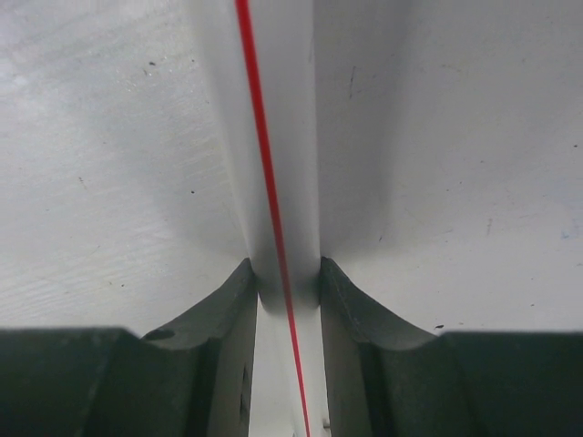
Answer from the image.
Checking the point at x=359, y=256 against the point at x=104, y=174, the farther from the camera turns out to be the point at x=359, y=256.
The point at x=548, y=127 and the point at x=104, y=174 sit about 5.6 inches from each other.
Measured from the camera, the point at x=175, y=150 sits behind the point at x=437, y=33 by 0.9 inches.
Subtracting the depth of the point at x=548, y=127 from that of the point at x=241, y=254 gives 1.5 inches.
